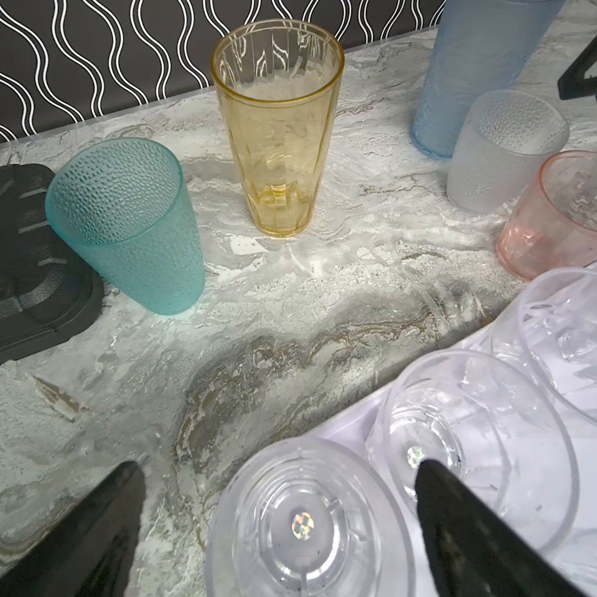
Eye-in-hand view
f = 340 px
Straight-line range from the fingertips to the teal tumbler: 212 mm.
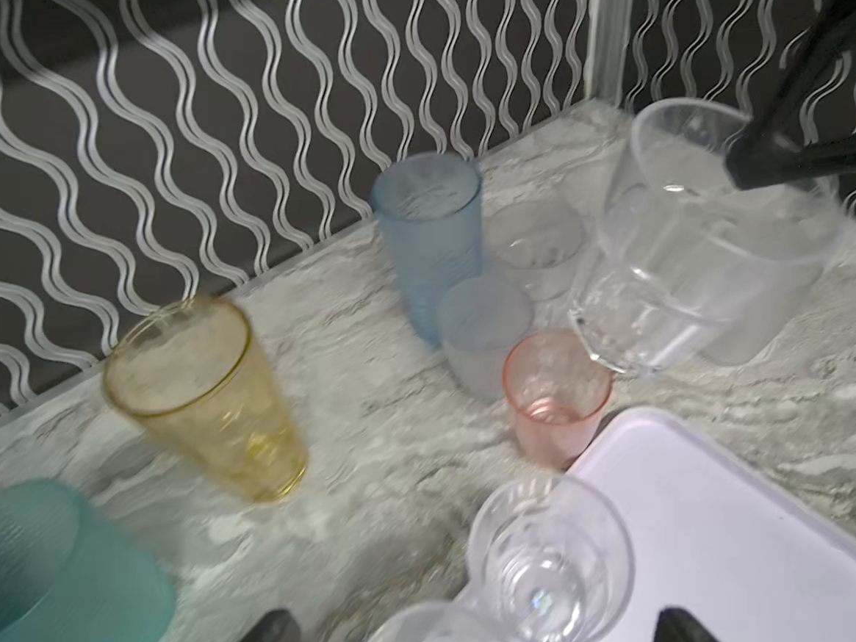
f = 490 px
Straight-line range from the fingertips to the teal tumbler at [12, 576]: 330 mm.
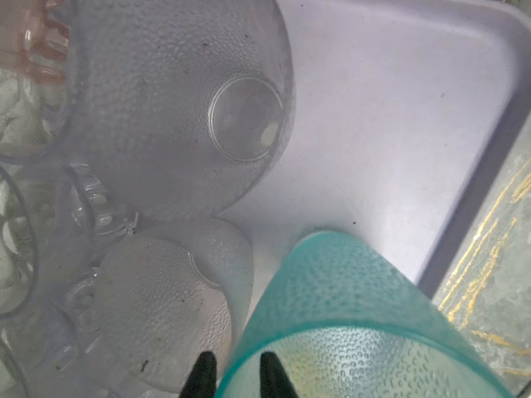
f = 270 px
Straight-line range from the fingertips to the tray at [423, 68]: 158 mm.
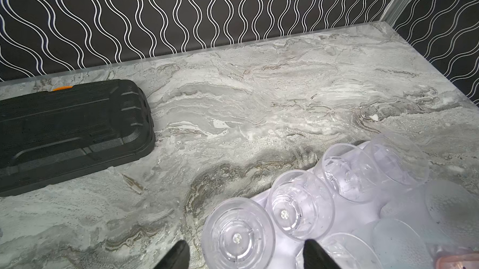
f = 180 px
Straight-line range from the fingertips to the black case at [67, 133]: 331 mm.
